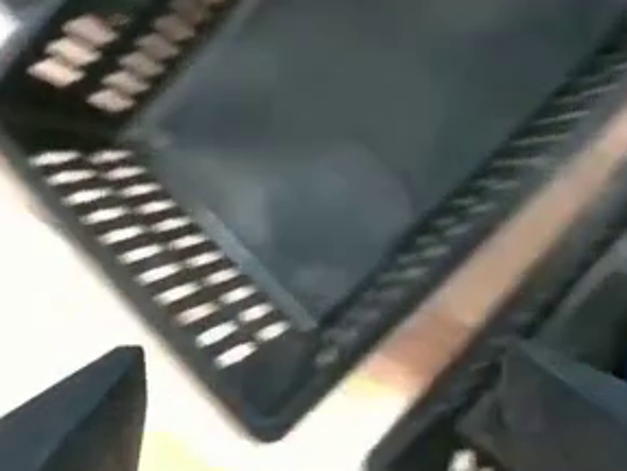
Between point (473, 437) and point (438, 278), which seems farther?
point (473, 437)

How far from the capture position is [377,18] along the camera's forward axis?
0.203m

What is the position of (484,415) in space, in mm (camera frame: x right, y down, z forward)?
(45, 48, 189)

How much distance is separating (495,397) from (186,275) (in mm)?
87

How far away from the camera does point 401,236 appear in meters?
0.200

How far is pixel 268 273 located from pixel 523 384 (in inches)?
4.53

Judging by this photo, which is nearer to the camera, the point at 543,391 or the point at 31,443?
the point at 31,443

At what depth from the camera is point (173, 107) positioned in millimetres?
215

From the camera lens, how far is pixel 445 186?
19.7 cm

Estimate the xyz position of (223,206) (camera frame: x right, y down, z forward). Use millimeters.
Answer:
(-27, -9, 211)

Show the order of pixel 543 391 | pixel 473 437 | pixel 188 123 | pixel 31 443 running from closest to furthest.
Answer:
1. pixel 31 443
2. pixel 543 391
3. pixel 473 437
4. pixel 188 123

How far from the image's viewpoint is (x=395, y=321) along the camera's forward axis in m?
0.151

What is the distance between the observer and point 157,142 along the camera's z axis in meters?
0.216

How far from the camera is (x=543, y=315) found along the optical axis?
0.614 feet

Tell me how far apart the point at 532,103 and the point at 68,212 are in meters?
0.122

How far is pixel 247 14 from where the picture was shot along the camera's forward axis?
210 millimetres

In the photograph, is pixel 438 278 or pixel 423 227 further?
pixel 423 227

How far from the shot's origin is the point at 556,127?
16.8 cm

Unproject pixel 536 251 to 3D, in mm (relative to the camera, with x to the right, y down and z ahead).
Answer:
(59, 5, 193)

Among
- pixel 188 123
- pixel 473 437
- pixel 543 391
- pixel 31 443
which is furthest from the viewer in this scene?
pixel 188 123

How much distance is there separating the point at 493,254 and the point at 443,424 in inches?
2.16

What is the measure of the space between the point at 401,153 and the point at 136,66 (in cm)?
7.8

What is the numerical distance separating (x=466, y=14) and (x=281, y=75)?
0.175 ft
